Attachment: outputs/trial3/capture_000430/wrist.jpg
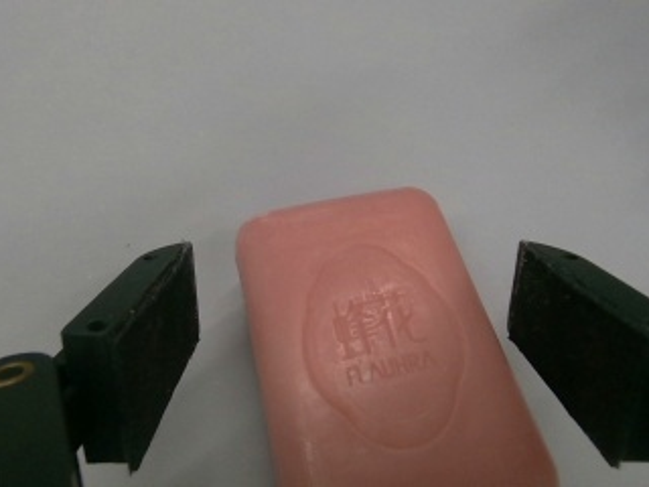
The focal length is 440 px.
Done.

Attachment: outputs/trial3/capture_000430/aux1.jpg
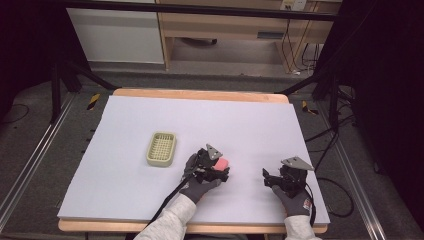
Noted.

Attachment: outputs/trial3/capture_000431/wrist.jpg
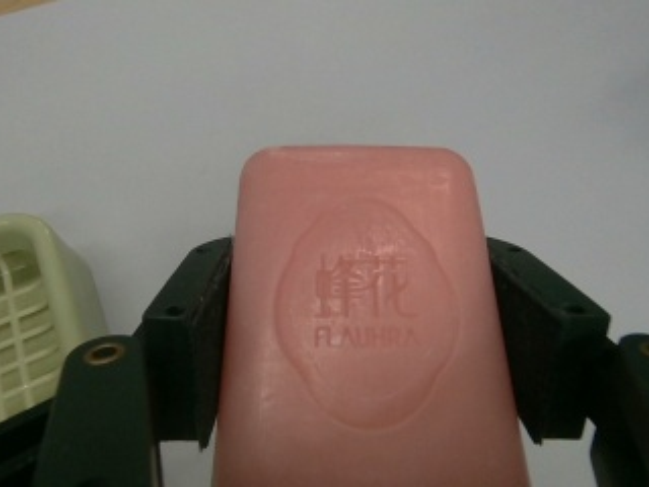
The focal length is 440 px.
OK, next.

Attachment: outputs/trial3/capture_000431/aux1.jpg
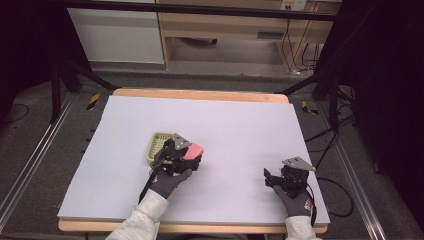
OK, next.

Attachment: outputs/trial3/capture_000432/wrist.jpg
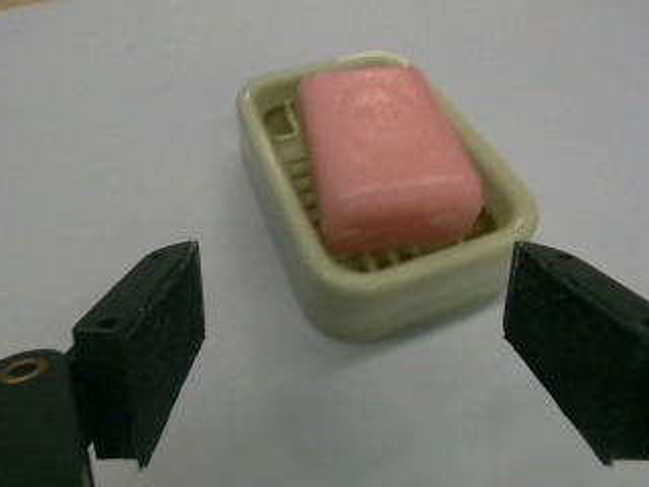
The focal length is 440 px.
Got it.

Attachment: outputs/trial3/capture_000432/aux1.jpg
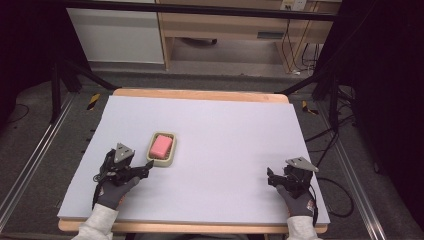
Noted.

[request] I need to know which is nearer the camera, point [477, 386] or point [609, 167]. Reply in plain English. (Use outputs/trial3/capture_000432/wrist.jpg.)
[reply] Going with point [477, 386].
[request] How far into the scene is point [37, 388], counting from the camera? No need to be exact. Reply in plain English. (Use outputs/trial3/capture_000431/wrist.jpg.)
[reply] Depth: 146 mm.
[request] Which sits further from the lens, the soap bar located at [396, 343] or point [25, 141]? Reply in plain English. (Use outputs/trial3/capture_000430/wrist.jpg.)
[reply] Farther: point [25, 141]
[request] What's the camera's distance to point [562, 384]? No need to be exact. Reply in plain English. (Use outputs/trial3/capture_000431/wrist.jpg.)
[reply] Depth: 67 mm.
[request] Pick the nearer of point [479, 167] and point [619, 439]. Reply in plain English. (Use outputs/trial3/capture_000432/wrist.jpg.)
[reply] It looks like point [619, 439] is nearer.
